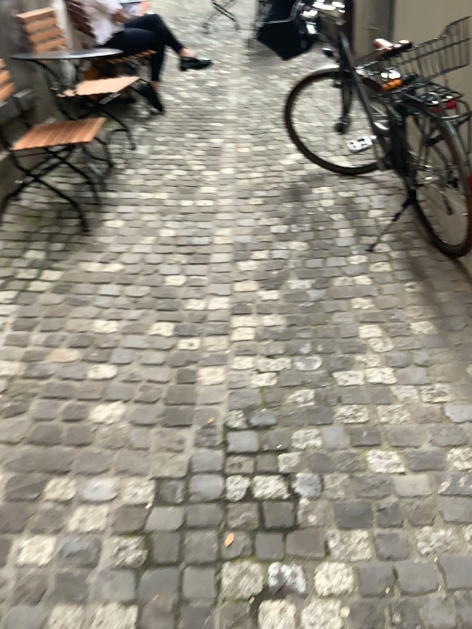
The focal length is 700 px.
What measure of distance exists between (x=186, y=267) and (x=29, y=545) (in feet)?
5.46

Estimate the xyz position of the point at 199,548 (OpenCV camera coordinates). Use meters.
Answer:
(-0.09, 0.60, 1.79)

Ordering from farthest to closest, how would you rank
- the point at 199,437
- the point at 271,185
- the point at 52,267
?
the point at 271,185
the point at 52,267
the point at 199,437

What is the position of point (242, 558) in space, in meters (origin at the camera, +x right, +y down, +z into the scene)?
(0.02, 0.61, 1.76)

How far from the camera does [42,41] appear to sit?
439 centimetres

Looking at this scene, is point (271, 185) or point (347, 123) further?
point (271, 185)

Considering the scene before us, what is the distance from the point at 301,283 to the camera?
3037 millimetres

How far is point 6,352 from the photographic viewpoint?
2.56 m

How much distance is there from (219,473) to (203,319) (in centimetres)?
89

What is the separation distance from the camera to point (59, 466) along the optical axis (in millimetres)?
2049

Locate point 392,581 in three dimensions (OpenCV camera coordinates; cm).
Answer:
(37, 63, 167)

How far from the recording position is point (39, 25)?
4350 mm

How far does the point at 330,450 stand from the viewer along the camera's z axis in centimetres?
209

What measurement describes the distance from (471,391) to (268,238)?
148cm

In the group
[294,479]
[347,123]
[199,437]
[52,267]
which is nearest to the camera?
[294,479]

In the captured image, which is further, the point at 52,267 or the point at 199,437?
the point at 52,267

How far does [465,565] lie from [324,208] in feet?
7.82

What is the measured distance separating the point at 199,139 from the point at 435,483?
11.6 feet

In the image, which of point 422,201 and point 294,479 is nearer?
point 294,479

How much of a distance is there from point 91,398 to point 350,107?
2.32 m

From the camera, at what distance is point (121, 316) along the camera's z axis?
2817 mm

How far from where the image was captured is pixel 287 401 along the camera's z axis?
231 centimetres

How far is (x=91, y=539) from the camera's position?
5.95 feet
